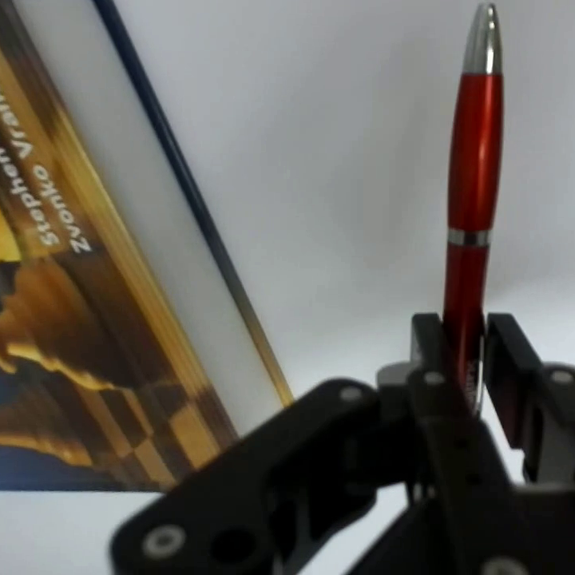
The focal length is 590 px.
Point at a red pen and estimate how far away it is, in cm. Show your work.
Location: (476, 152)
Edges: (448, 203), (496, 208)
Span in pixels = √((496 - 448)² + (208 - 203)²) = 48 px
Actual span ≈ 1.2 cm
Distance = focal length · actual span / span in pixels = 590 · 1.2 / 48 = 14.8 cm
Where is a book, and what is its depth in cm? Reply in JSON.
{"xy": [23, 279], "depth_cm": 20.1}
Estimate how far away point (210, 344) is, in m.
0.21
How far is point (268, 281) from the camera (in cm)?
22.4
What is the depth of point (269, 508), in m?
0.09
